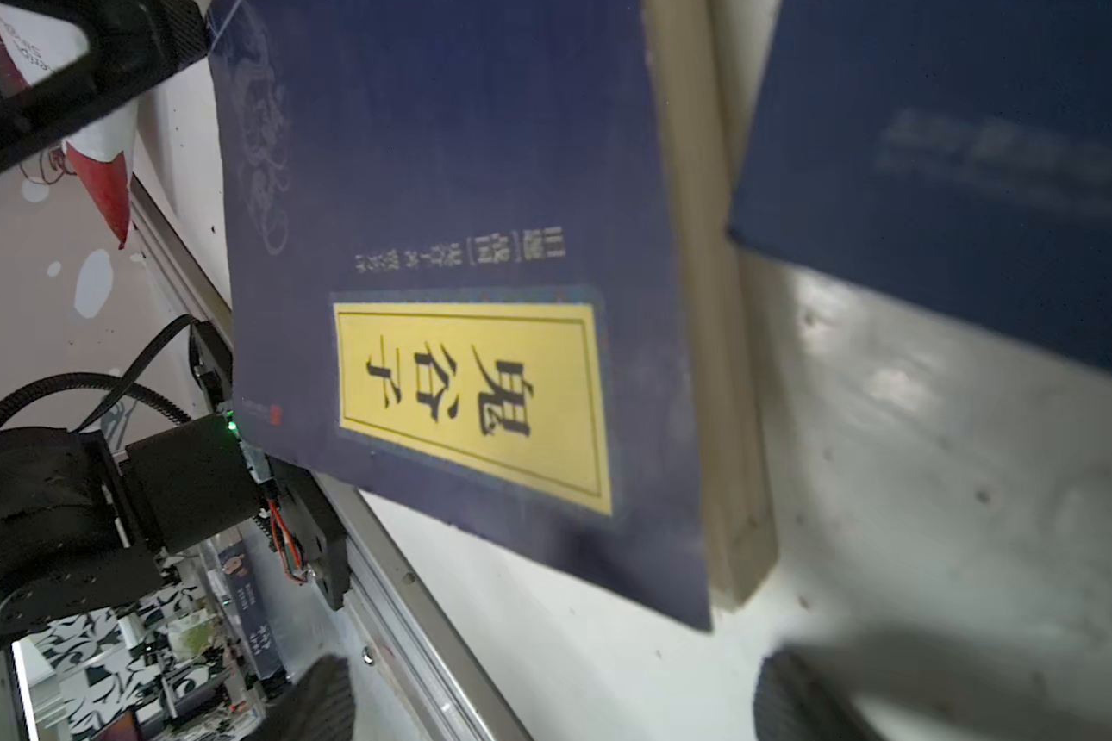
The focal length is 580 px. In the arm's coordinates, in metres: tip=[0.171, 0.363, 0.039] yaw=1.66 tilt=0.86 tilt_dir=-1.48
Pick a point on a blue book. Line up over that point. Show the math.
Blue book: at (1068, 139)
Going straight down, the gripper lands at: (671, 590)
Gap right in the image ≈ 0.039 m
Gap up in the image ≈ 0.083 m
Image right, in the arm's axes = (cos(yaw), sin(yaw)) = (cos(1.66), sin(1.66)) = (-0.089, 0.996)
Image up, in the arm's axes = (-sin(yaw), cos(yaw)) = (-0.996, -0.089)
Move = gap right × image right + gap up × image up = 0.039 × (-0.089, 0.996) + 0.083 × (-0.996, -0.089) = (-0.086, 0.031) m
Target = tip + move = (0.171, 0.363) + (-0.086, 0.031) = (0.085, 0.394) m
Length of the move = √((-0.086)² + 0.031²) = 0.091 m
Lined up to begin with (within 0.02 m)? 0.091 ≥ 0.02, so no
